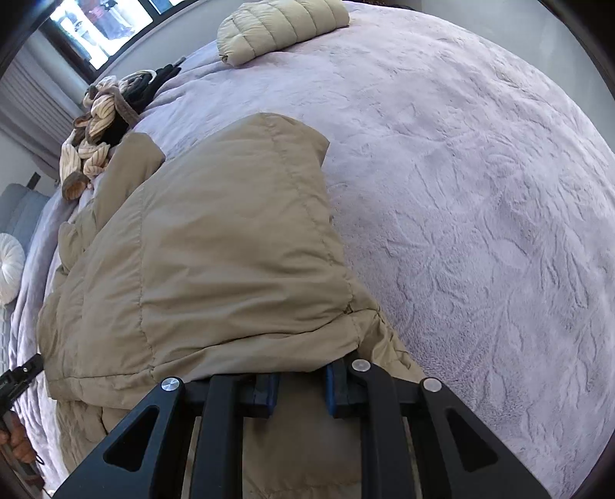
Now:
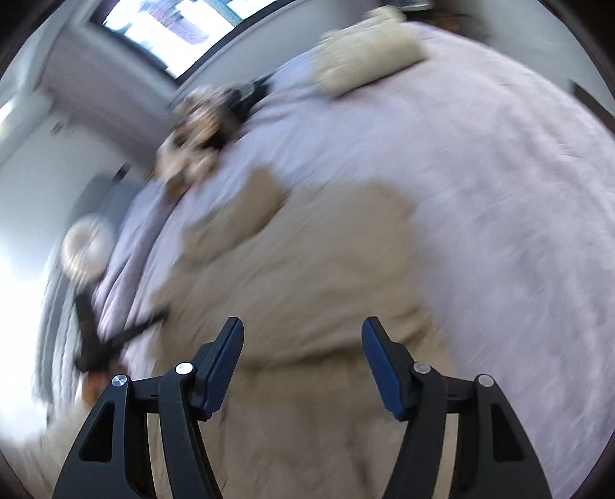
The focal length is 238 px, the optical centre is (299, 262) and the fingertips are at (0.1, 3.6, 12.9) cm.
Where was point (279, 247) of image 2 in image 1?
[123, 231]
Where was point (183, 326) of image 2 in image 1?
[56, 359]
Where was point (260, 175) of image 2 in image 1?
[128, 145]
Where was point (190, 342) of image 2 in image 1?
[63, 376]
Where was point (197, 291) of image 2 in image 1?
[59, 309]
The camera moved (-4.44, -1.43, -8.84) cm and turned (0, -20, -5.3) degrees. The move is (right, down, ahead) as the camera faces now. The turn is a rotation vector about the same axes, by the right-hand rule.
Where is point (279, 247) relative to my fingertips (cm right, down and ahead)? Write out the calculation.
Same point in image 1: (123, 231)
Lens distortion: too large to triangulate
Estimated depth ≈ 28.1 cm
Right of the camera = (x - centre x) · depth / focal length = (279 - 299) · 28.1 / 238 = -2.4 cm
Down from the camera = (y - centre y) · depth / focal length = (247 - 262) · 28.1 / 238 = -1.8 cm
Offset = (right, down, depth) - fingertips = (-2.4, -1.8, 28.1) - (0.1, 3.6, 12.9) = (-2.5, -5.4, 15.2) cm
Between the fingers? no
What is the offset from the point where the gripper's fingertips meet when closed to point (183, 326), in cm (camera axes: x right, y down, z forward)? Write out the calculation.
Same point in image 1: (56, 359)
Lens distortion: too large to triangulate
Estimated depth ≈ 31.9 cm
Right of the camera ≈ -17.5 cm
Down from the camera ≈ 9.6 cm
Offset = (right, down, depth) - fingertips = (-17.5, 9.6, 31.9) - (0.1, 3.6, 12.9) = (-17.6, 6.0, 19.0) cm
Between the fingers? no
